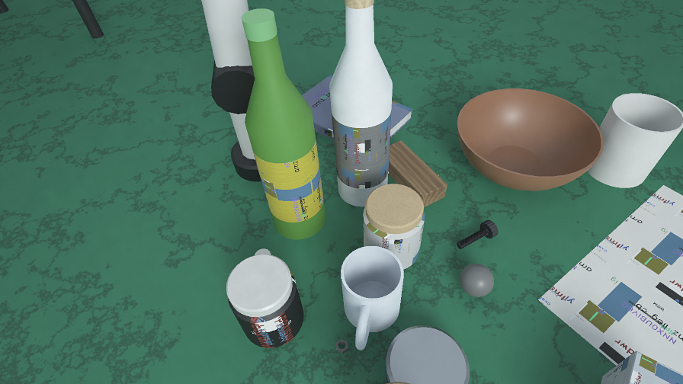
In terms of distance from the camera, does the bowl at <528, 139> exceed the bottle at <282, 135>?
Yes.
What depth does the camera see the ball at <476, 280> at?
47.7 centimetres.
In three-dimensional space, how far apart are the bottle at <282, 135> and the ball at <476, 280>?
27.8 centimetres.
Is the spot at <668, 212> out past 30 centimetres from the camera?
Yes.
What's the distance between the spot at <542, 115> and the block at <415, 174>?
24.2 centimetres.
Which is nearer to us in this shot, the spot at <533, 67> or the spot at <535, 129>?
The spot at <535, 129>.
